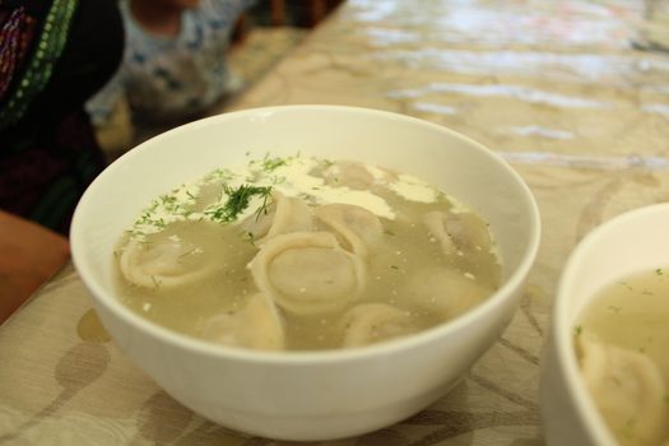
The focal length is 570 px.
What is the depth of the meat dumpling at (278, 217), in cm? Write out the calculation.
Endpoints: (241, 227), (312, 207)
Actual span ≈ 3.2 cm
Span in the image = sqrt((312 - 241)^2 + (227 - 207)^2) = 74 px
Depth = focal length * actual span / span in the image = 570 * 3.2 / 74 = 24.6 cm
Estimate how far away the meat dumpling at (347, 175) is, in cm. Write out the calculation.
Endpoints: (326, 171), (374, 180)
Actual span ≈ 2.5 cm
Span in the image = sqrt((374 - 326)^2 + (180 - 171)^2) = 49 px
Depth = focal length * actual span / span in the image = 570 * 2.5 / 49 = 29.1 cm
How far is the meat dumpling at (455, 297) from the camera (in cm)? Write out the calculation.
Endpoints: (407, 292), (492, 292)
Actual span ≈ 3.2 cm
Span in the image = 492 - 407 = 85 px
Depth = focal length * actual span / span in the image = 570 * 3.2 / 85 = 21.5 cm
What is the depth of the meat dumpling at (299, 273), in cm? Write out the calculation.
Endpoints: (247, 267), (365, 267)
Actual span ≈ 4.5 cm
Span in the image = 365 - 247 = 118 px
Depth = focal length * actual span / span in the image = 570 * 4.5 / 118 = 21.7 cm
